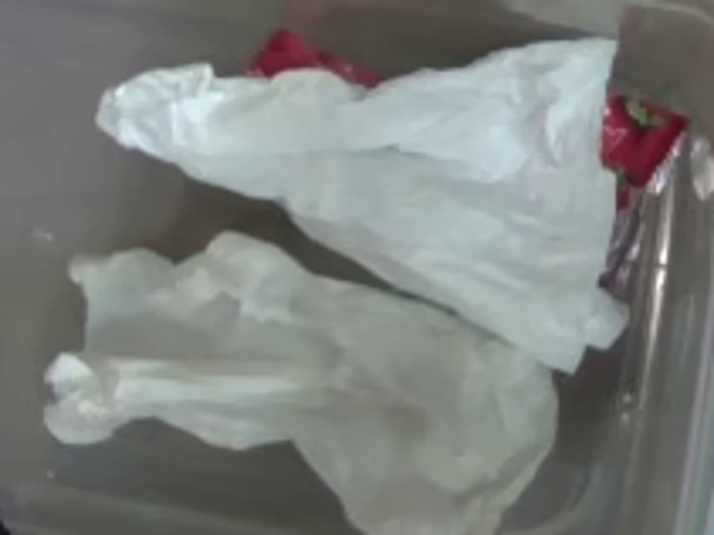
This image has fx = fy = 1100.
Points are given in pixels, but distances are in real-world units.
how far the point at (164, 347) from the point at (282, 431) Roughly 1.8in in a straight line.
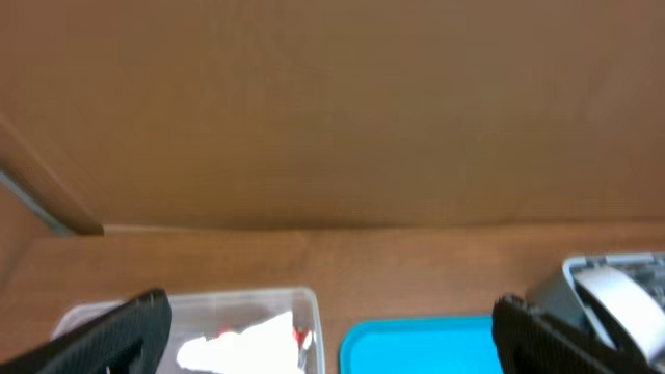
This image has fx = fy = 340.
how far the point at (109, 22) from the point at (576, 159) Roughly 25.2in in a straight line.
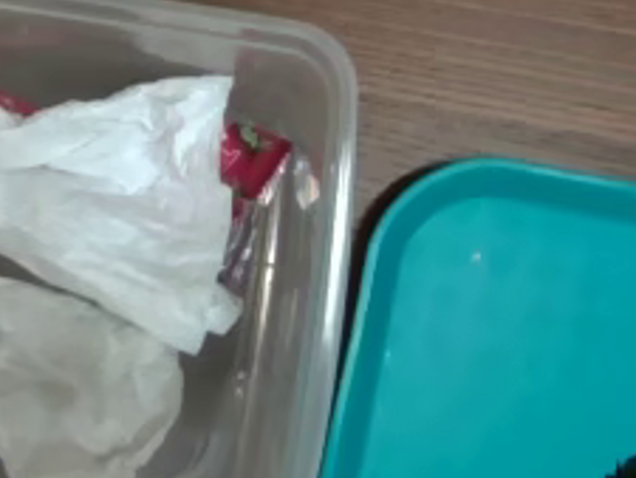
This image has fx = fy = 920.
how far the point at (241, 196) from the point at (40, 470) Roughly 4.8in in a straight line.
